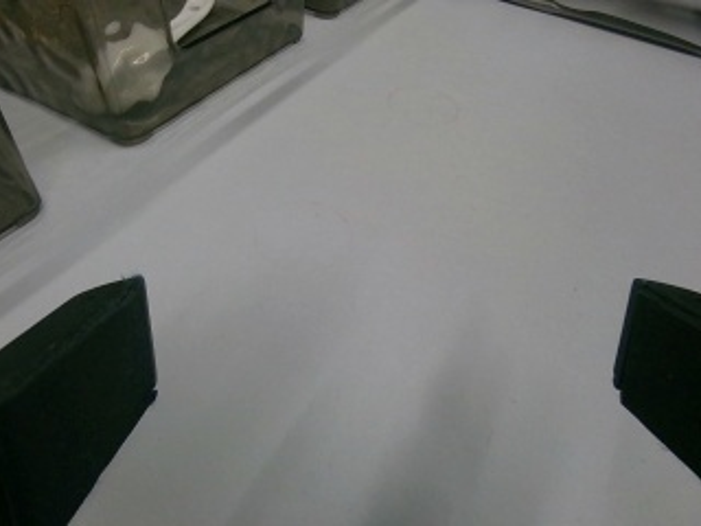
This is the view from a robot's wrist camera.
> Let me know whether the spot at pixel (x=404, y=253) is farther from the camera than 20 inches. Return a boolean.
False
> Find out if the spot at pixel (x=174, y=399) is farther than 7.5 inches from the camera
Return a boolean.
False
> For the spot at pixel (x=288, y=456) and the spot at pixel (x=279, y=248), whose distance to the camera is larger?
The spot at pixel (x=279, y=248).
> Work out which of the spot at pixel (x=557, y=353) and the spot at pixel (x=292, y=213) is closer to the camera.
The spot at pixel (x=557, y=353).
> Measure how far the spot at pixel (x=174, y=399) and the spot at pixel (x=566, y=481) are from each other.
4.7 inches.
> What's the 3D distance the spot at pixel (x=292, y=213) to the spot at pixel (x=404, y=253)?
2.0 inches.
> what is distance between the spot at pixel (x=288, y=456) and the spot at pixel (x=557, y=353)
4.0 inches.
